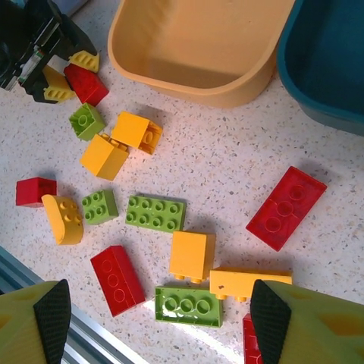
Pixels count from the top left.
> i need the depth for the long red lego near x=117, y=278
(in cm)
29.9 centimetres
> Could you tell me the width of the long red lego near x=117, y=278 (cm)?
3.8 centimetres
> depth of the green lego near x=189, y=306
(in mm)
276 millimetres
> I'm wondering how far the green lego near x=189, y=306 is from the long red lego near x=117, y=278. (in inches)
3.0 inches
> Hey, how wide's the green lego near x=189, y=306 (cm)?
3.5 centimetres
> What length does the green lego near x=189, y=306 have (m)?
0.066 metres
